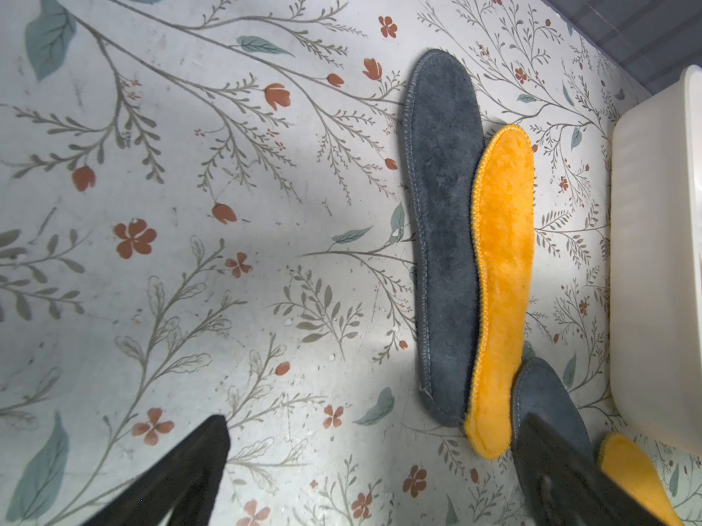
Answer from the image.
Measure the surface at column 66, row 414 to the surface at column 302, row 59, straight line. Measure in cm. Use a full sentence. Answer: Between the surface at column 66, row 414 and the surface at column 302, row 59, the distance is 20.6 centimeters.
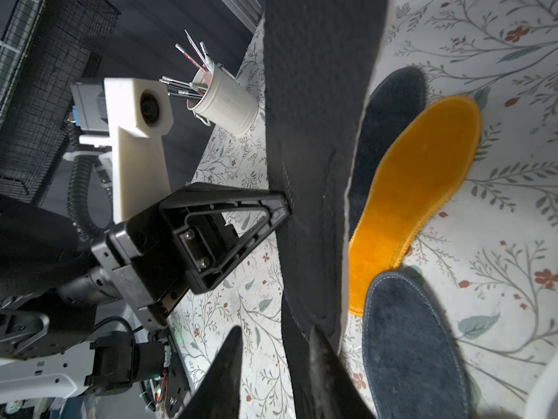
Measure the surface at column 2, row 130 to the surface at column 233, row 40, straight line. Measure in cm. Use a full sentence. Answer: Between the surface at column 2, row 130 and the surface at column 233, row 40, the distance is 53.8 centimeters.
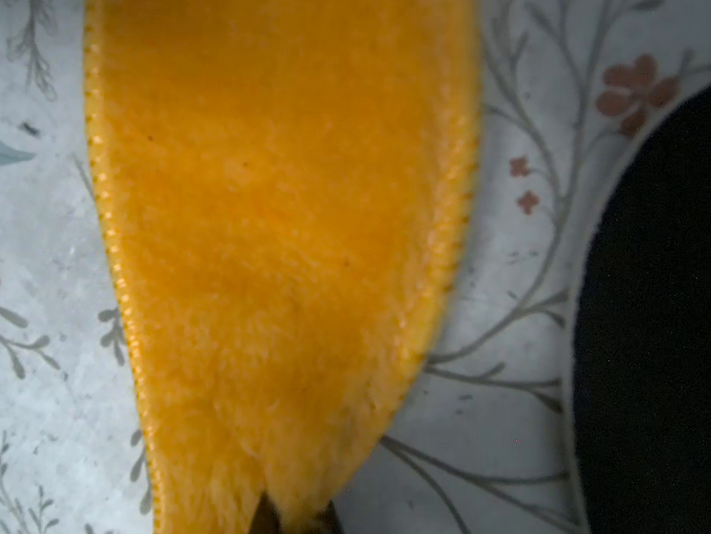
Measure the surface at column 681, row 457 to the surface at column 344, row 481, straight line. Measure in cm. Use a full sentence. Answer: Between the surface at column 681, row 457 and the surface at column 344, row 481, the distance is 6.2 centimeters.
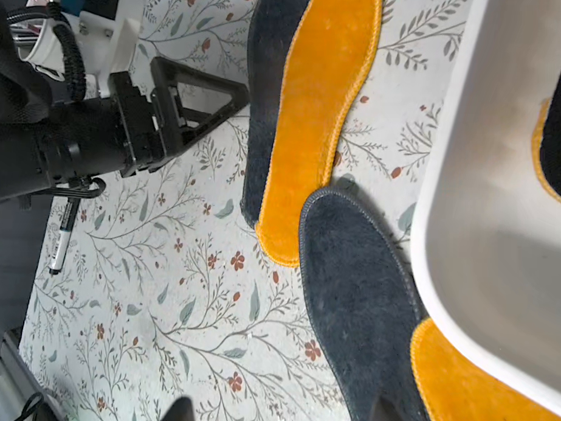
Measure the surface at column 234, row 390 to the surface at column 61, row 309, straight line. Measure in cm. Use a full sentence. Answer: Between the surface at column 234, row 390 and the surface at column 61, row 309, the distance is 36.8 centimeters.
